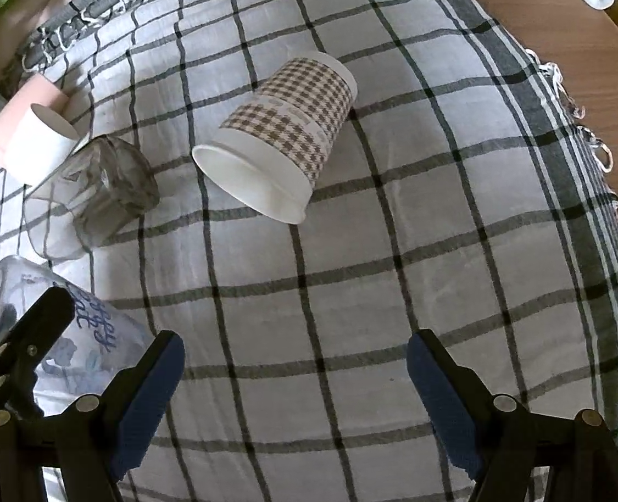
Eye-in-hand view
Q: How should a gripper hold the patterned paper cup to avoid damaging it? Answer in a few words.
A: Grip gently around its sides, without crushing.
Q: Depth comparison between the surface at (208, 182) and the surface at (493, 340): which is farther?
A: the surface at (208, 182)
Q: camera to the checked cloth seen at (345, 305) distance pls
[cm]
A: 20.0 cm
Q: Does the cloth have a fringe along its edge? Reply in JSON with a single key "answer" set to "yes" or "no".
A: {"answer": "yes"}
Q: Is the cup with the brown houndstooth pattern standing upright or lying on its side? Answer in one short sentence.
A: It is lying on its side.
